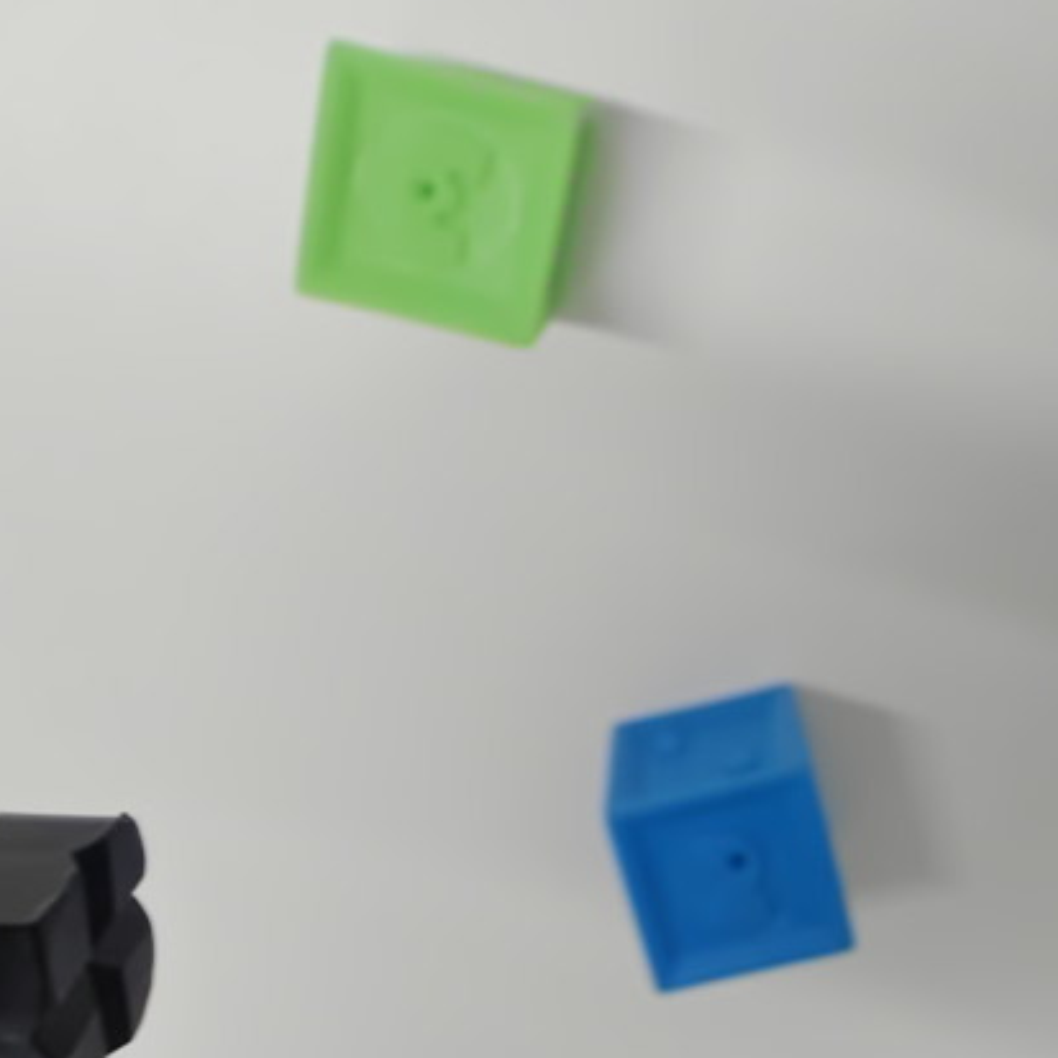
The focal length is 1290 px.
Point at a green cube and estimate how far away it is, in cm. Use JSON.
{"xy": [444, 167], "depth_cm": 28.6}
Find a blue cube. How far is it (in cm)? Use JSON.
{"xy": [716, 821], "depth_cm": 32.3}
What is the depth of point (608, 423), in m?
0.350
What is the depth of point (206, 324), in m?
0.343
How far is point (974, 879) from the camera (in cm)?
38.5
